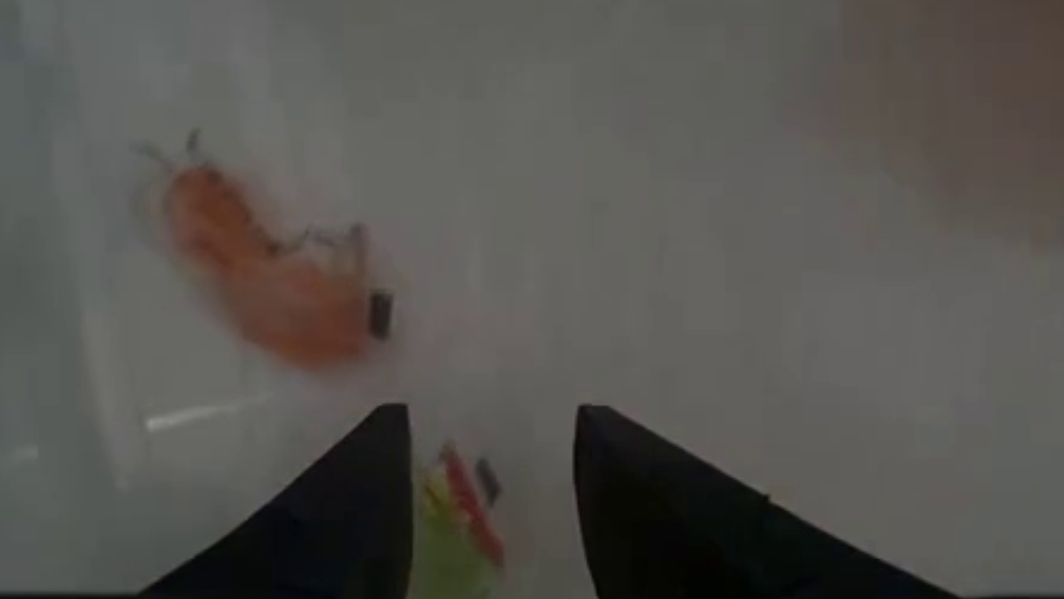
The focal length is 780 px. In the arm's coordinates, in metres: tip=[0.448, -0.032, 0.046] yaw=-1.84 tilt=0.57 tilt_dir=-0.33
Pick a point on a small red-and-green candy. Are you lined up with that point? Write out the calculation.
Small red-and-green candy: at (466, 521)
Going straight down, the gripper lands at: (469, 444)
Error right in the image: about -0.001 m
Error up in the image: about -0.015 m
Image right, in the arm's axes = (cos(yaw), sin(yaw)) = (cos(-1.84), sin(-1.84)) = (-0.266, -0.964)
Image up, in the arm's axes = (-sin(yaw), cos(yaw)) = (0.964, -0.266)
Move = error right * image right + error up * image up = -0.001 * (-0.266, -0.964) + (-0.015) * (0.964, -0.266) = (-0.014, 0.005) m
New position = tip + move = (0.448, -0.032) + (-0.014, 0.005) = (0.434, -0.027) m
Length of the move = sqrt((-0.014)^2 + 0.005^2) = 0.015 m
Lined up (within 0.02 m)? 0.015 < 0.02, so yes
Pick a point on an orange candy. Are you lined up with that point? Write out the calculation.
Orange candy: at (266, 278)
Going straight down, the gripper lands at: (469, 444)
Error right in the image: about -0.043 m
Error up in the image: about 0.034 m
Image right, in the arm's axes = (cos(yaw), sin(yaw)) = (cos(-1.84), sin(-1.84)) = (-0.266, -0.964)
Image up, in the arm's axes = (-sin(yaw), cos(yaw)) = (0.964, -0.266)
Move = error right * image right + error up * image up = -0.043 * (-0.266, -0.964) + 0.034 * (0.964, -0.266) = (0.044, 0.032) m
New position = tip + move = (0.448, -0.032) + (0.044, 0.032) = (0.492, 0.000) m
Length of the move = sqrt(0.044^2 + 0.032^2) = 0.054 m
Lined up (within 0.02 m)? 0.054 >= 0.02, so no
